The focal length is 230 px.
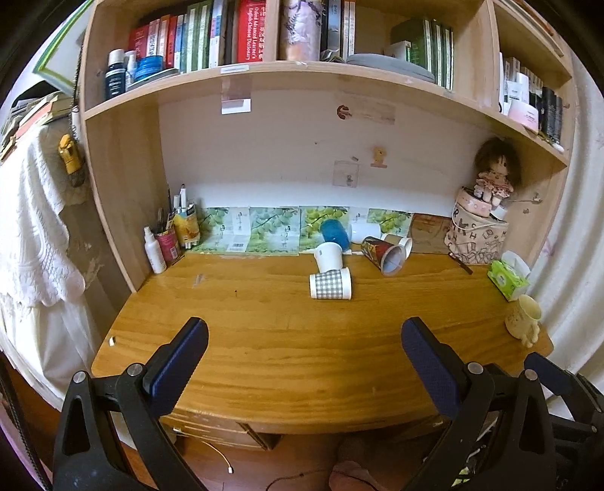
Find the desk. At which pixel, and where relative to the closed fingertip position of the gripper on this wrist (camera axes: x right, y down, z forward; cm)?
[302,355], offset (0.0, 13.3, 22.4)

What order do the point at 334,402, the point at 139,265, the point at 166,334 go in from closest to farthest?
the point at 334,402 → the point at 166,334 → the point at 139,265

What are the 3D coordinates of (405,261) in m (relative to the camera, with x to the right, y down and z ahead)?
(0.294, 0.024, 0.621)

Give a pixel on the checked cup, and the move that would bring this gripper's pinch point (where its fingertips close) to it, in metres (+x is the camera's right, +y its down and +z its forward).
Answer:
[330, 285], offset (0.057, 0.031, 0.328)

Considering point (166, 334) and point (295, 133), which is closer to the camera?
point (166, 334)

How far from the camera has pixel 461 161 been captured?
1.940 feet

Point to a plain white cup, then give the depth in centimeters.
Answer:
(329, 256), 52.9 centimeters

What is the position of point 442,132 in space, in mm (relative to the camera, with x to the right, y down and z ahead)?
(430, -372, 550)

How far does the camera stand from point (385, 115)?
0.542 meters

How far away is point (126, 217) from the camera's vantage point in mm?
449

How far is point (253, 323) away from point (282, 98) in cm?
55.8

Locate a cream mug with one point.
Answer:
(524,316)

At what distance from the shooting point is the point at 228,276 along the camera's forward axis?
0.533 meters

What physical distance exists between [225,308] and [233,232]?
1.111 ft

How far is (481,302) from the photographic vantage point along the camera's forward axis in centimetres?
46.5

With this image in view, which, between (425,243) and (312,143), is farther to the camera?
(425,243)

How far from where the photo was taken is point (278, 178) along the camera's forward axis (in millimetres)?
641

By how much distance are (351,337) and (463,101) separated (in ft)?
1.523

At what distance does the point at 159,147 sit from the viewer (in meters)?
0.550

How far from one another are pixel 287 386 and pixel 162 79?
1.711 feet

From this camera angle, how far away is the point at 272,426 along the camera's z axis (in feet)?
0.839
